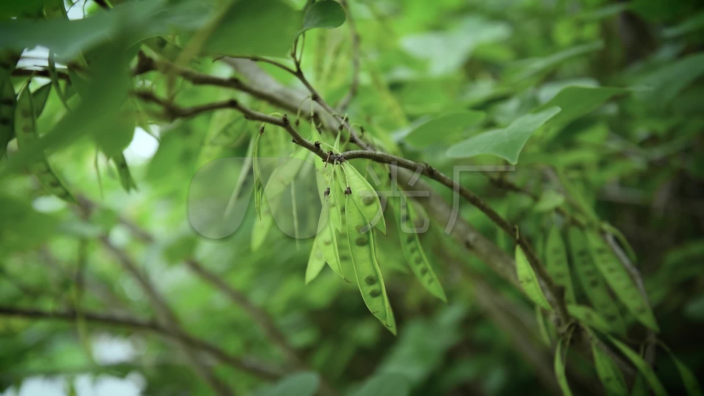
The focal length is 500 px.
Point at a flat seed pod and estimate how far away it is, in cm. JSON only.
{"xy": [367, 266], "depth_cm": 27.7}
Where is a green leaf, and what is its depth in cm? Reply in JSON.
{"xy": [503, 138], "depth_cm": 33.4}
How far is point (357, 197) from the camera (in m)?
0.271
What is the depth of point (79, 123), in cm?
19.6
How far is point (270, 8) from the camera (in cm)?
24.3
